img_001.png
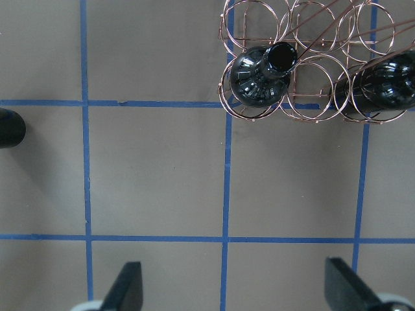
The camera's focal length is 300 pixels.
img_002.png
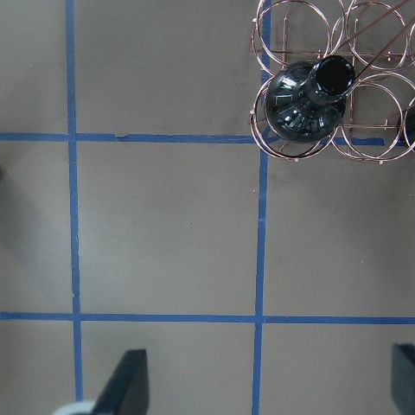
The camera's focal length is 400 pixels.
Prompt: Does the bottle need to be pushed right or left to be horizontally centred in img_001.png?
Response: left

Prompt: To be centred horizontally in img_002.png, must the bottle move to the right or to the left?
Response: left

